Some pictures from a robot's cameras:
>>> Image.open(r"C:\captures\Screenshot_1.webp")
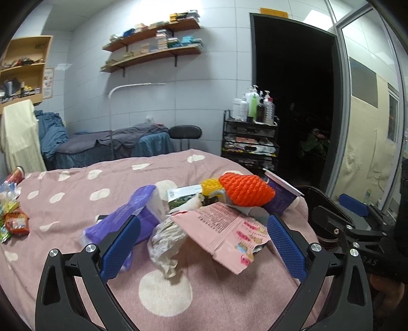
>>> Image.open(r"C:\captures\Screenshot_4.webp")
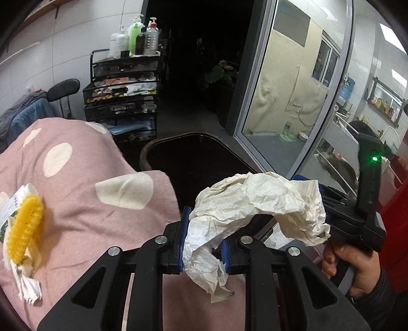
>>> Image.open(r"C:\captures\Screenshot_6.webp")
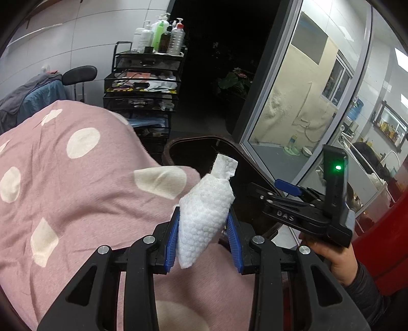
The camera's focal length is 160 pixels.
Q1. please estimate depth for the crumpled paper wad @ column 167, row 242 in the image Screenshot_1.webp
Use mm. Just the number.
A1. 170

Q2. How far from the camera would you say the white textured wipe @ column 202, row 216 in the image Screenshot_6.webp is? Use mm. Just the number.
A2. 103

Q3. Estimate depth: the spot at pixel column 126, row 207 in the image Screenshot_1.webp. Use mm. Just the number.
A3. 180

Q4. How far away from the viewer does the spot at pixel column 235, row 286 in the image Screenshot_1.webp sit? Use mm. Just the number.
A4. 142

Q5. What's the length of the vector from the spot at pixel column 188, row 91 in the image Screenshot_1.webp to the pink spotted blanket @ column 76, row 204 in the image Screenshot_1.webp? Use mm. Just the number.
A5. 1359

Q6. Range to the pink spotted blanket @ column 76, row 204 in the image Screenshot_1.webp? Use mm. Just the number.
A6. 325

